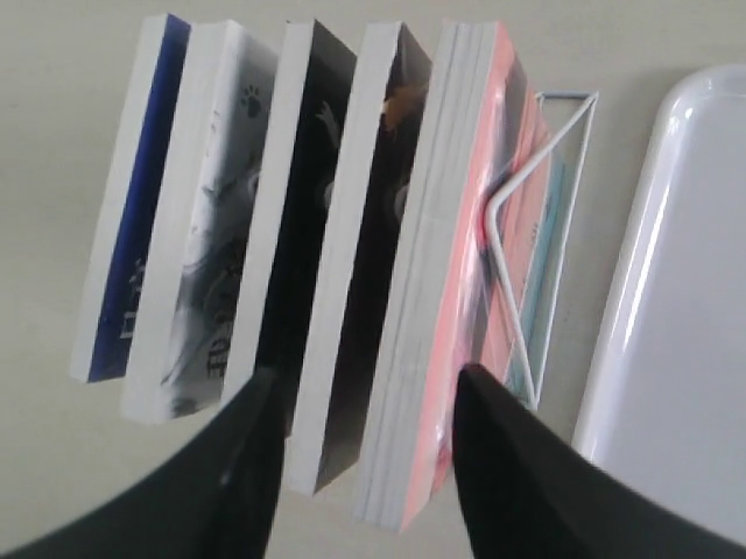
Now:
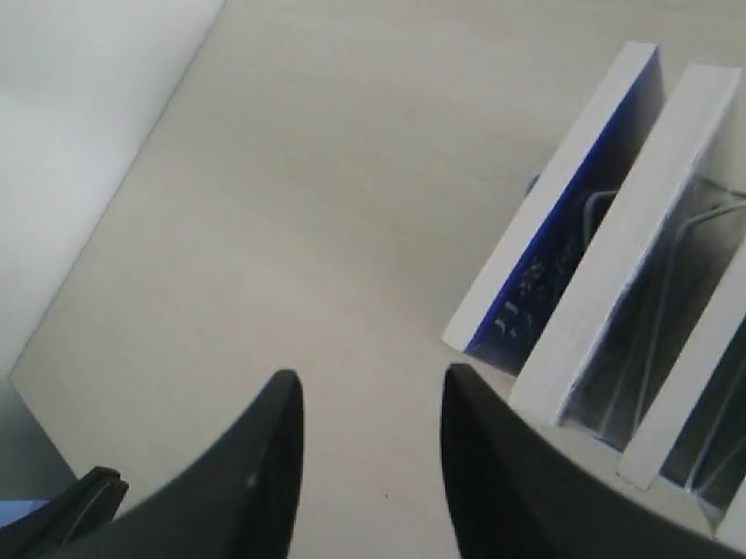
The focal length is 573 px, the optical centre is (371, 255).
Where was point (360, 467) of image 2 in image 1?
hidden
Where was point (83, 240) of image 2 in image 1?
out of view
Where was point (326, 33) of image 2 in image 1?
[27, 54]
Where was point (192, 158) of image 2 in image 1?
out of view
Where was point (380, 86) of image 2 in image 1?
[94, 93]
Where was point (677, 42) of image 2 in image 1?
out of view
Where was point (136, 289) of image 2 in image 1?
out of view
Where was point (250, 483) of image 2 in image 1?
on the gripper
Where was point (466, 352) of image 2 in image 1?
[96, 380]
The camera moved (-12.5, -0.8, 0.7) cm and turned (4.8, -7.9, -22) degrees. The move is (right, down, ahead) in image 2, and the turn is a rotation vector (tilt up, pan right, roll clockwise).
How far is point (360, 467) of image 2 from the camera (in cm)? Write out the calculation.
Match in image 1: hidden, so can't triangulate
Depth by eye: about 44.7 cm
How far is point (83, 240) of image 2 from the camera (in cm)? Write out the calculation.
Match in image 1: out of view, so can't triangulate
Depth by eye: about 74.2 cm
